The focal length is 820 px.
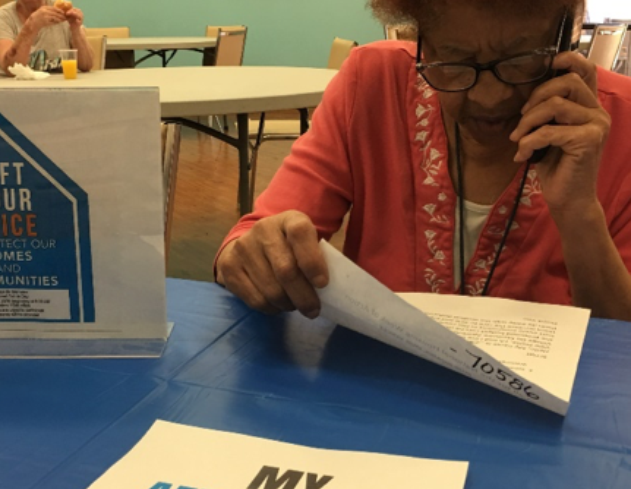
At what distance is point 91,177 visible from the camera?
808 mm

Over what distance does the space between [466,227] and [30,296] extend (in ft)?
2.13

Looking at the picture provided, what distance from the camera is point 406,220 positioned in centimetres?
126

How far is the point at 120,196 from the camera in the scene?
815 mm

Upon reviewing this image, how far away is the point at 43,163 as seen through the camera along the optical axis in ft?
2.63

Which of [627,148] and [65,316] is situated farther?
[627,148]

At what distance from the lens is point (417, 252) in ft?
4.10

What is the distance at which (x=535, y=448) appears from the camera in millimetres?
646

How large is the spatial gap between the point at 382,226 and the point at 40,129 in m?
0.62

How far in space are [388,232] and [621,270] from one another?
377 mm

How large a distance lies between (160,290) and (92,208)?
108 mm

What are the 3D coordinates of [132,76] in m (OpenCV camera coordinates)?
(-0.70, -0.64, 3.12)

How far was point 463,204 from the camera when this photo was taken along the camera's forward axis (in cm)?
122

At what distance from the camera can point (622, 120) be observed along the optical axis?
1173 mm

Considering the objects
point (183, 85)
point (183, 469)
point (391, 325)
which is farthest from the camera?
point (183, 85)

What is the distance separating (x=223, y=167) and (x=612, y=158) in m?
4.39

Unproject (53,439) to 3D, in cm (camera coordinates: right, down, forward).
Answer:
(-21, 16, 65)

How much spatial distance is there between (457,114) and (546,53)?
145 mm

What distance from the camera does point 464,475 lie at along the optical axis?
23.6 inches

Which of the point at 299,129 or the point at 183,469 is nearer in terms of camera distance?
the point at 183,469

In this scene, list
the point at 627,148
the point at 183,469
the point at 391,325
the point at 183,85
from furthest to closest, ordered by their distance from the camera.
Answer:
the point at 183,85
the point at 627,148
the point at 391,325
the point at 183,469

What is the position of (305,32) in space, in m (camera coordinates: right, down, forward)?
(-0.10, -2.00, 7.82)

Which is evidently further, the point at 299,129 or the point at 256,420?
the point at 299,129
